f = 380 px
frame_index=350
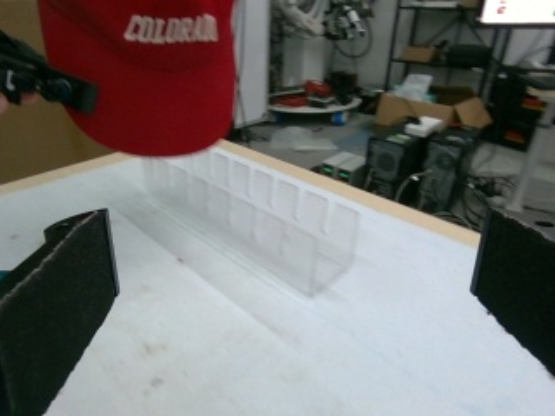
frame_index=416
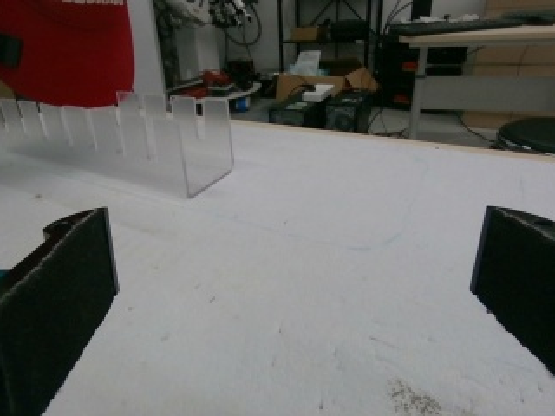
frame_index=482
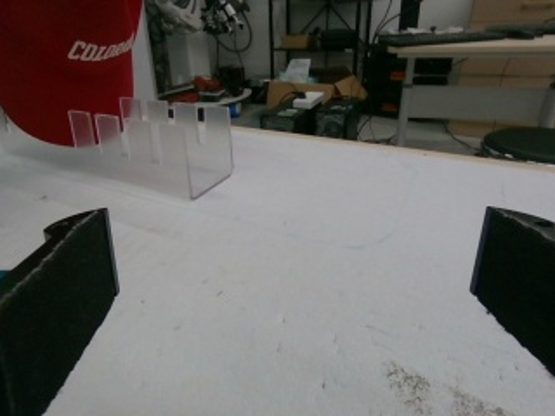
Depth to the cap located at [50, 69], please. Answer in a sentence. The depth is 1.1 ft.
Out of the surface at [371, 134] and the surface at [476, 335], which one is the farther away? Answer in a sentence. I think the surface at [371, 134].
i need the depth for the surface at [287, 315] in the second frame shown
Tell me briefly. Estimated at 0.6 ft.
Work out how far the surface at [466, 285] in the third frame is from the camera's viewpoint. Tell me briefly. Depth: 0.7 ft.
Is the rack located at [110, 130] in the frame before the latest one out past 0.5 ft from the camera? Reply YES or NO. YES
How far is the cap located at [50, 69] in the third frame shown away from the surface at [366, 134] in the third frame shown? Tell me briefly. Straight line: 7.8 ft.
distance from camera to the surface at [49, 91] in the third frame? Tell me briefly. Looks like 1.1 ft.
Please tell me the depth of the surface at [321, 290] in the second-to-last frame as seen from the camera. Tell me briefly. Roughly 0.7 ft from the viewpoint.
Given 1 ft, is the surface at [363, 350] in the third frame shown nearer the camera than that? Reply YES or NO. YES
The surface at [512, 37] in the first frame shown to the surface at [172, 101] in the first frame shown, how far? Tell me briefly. Estimated: 10.2 ft.
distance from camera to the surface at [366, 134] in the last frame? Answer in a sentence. It's about 8.3 ft away.
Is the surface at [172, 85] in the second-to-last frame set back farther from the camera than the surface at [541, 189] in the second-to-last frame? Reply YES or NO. YES
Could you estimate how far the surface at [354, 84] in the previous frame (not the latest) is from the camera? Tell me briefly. Somewhere near 8.4 ft.
